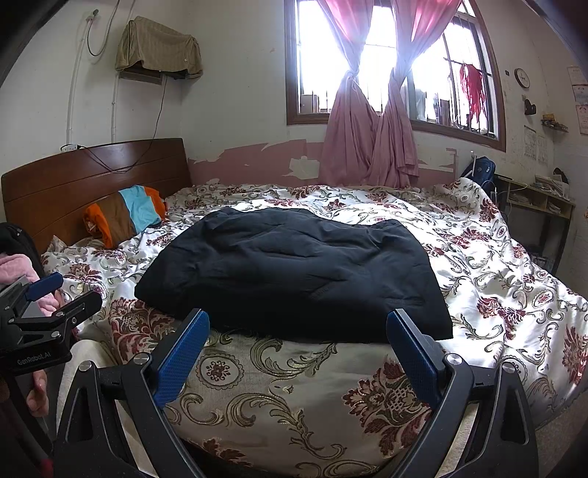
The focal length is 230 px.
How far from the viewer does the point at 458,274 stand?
41.6 cm

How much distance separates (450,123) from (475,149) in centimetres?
27.1

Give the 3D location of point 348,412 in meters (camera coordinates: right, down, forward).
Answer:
(0.072, 0.220, 0.241)

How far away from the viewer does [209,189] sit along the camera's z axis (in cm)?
149.3

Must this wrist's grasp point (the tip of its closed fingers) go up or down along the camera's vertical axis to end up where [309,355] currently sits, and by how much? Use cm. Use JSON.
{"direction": "down", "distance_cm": 11.4}

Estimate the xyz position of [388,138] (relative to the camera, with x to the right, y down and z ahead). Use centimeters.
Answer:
(61.8, -73.2, 129.2)

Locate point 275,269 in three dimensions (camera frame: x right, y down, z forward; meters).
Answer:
(-0.028, 0.029, 0.322)

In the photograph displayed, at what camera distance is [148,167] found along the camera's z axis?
1.195 meters

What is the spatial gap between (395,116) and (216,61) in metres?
1.451

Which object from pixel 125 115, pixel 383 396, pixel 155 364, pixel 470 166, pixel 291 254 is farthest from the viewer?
pixel 470 166

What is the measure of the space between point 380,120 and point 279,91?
74.4 cm

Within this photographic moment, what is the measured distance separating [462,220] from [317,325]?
3.638ft

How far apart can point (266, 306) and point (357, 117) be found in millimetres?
1435

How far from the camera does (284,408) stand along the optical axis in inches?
10.02

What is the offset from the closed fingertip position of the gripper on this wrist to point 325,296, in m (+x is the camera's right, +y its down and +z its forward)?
(0.038, 0.025, 0.157)

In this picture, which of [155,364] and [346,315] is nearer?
[155,364]

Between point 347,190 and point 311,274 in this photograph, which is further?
point 347,190

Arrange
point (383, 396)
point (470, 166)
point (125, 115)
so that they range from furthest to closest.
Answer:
1. point (470, 166)
2. point (125, 115)
3. point (383, 396)

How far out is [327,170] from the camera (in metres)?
1.495

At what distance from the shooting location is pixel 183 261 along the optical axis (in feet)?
1.286

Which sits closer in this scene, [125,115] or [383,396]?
[383,396]

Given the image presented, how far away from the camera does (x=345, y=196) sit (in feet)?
3.988

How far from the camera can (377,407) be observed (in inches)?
9.24

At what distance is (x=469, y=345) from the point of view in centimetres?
25.2

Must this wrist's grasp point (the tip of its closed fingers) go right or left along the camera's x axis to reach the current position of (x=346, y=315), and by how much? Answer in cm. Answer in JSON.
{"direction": "right", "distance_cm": 6.4}

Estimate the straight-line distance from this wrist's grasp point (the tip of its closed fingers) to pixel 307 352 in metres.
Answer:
0.205

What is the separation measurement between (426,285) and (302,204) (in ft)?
2.616
